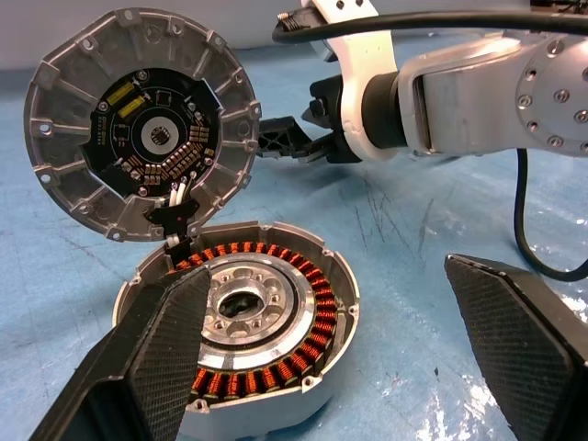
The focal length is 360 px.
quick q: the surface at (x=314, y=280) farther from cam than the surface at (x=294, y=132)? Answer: No
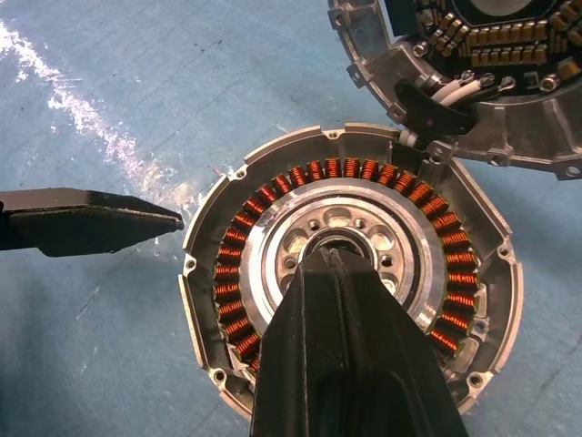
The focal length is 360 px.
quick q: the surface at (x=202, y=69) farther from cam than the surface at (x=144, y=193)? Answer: Yes
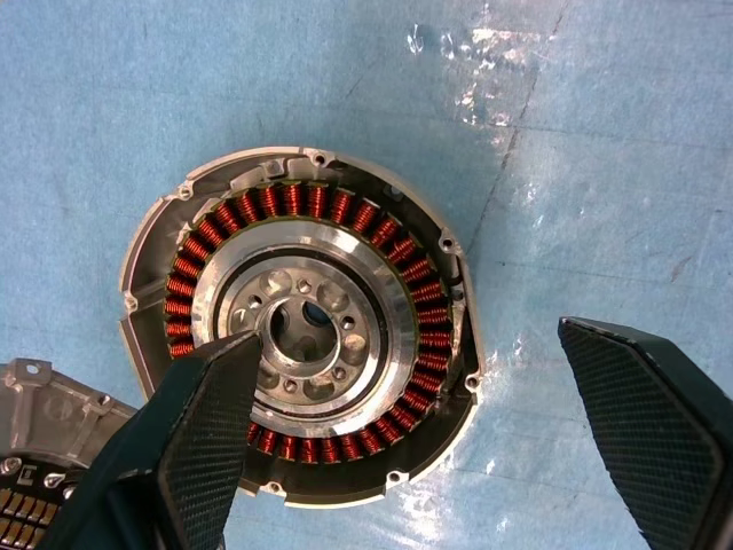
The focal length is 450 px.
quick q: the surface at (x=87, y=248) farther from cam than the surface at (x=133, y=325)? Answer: Yes
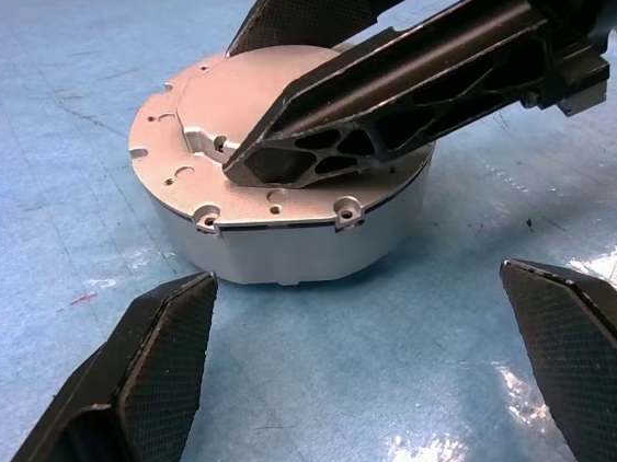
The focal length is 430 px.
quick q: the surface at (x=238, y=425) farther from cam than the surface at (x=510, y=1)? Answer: Yes
